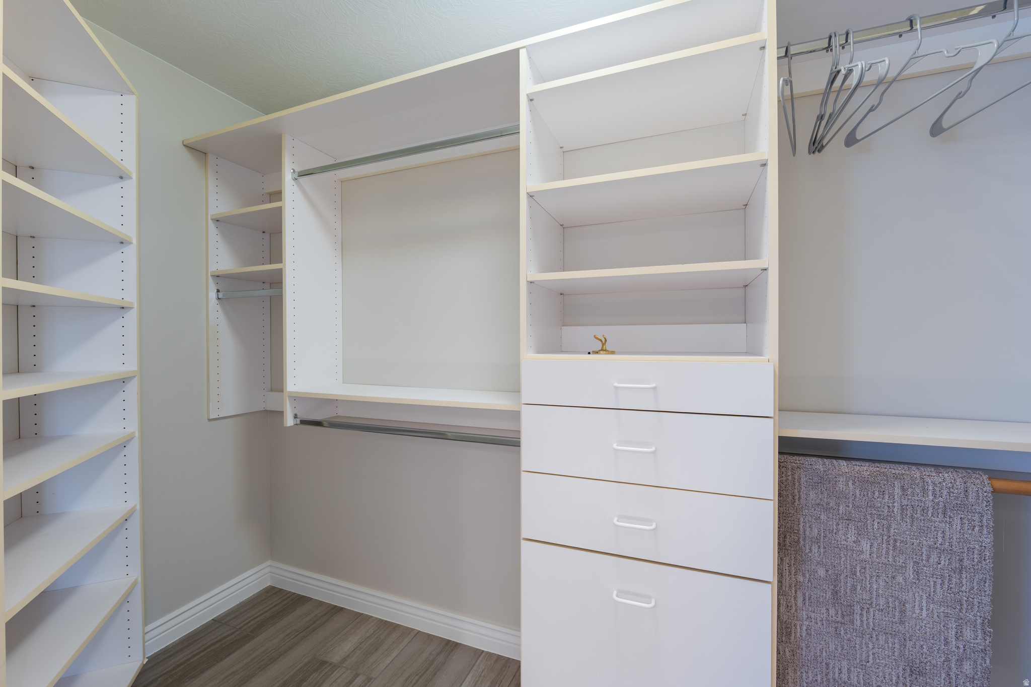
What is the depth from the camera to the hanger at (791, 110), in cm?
106.9
